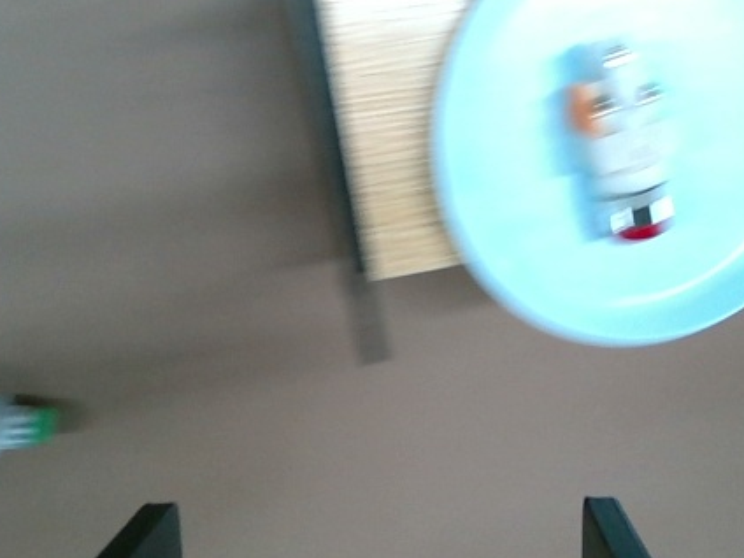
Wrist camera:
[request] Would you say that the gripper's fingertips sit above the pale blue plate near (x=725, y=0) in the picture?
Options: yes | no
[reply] no
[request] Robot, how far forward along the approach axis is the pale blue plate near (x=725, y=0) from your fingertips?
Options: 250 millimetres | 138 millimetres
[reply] 138 millimetres
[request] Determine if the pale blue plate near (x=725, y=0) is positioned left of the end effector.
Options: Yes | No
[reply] No
